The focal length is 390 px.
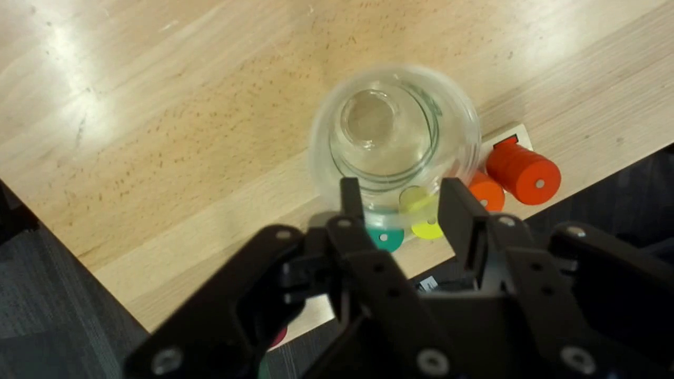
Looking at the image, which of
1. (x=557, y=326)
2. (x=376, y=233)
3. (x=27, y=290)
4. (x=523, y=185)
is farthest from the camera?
(x=27, y=290)

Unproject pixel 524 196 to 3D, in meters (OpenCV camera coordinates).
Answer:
(0.138, 0.004, 0.287)

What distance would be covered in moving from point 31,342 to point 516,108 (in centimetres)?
182.2

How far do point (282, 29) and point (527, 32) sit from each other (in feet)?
0.636

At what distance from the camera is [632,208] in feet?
4.692

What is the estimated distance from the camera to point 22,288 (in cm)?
135.5

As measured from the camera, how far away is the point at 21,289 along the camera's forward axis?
53.41 inches

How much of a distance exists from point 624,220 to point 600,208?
4.81 inches

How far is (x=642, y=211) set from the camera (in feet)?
4.711

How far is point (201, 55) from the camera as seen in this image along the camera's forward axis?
0.975 ft

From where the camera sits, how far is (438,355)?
0.067m

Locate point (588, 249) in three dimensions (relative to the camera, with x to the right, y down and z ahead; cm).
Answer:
(7.2, 1.7, 11.1)

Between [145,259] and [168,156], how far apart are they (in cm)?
10.4

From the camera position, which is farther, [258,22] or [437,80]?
[258,22]

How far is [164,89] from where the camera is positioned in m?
0.304

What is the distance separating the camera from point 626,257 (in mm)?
108

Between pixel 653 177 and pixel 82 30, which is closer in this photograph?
pixel 82 30

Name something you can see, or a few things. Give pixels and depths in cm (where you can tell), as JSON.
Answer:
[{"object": "peg toy", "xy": [489, 191], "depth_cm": 29.6}, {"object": "clear cups", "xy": [392, 142]}, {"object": "glossy table", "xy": [158, 132], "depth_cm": 31.5}]
